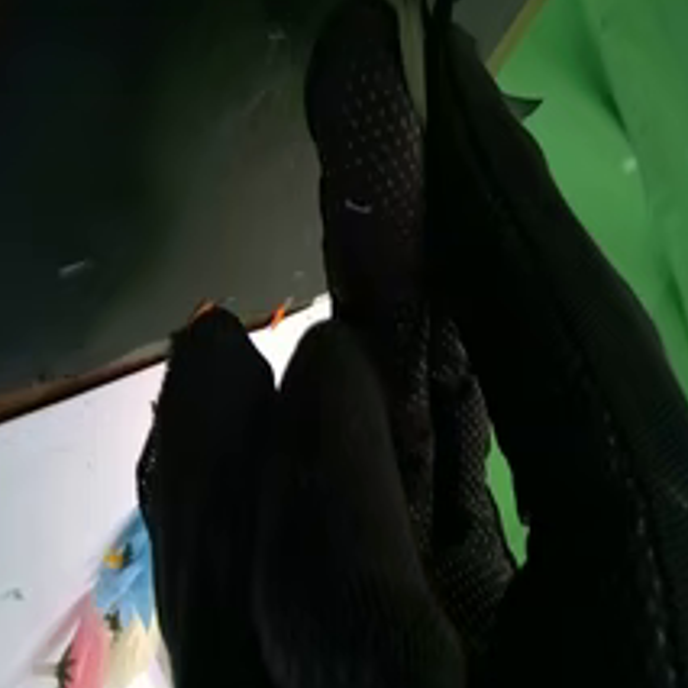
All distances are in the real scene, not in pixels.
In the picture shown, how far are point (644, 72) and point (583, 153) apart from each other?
202 millimetres

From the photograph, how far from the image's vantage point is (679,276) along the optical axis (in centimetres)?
112.8

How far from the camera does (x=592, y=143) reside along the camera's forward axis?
3.706 ft

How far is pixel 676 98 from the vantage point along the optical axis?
1079 mm

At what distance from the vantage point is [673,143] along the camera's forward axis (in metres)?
1.09

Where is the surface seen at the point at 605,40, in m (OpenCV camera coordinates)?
(0.797, -0.521, 1.100)

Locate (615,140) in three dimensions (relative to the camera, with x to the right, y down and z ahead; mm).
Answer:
(845, -357, 1124)

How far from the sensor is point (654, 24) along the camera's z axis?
106.6 cm

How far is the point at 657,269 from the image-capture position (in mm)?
1143

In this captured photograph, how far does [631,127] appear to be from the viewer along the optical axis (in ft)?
3.65

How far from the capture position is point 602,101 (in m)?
1.12

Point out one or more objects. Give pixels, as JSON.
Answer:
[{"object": "small dark leaf", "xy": [524, 104]}]

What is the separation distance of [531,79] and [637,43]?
30.3 cm
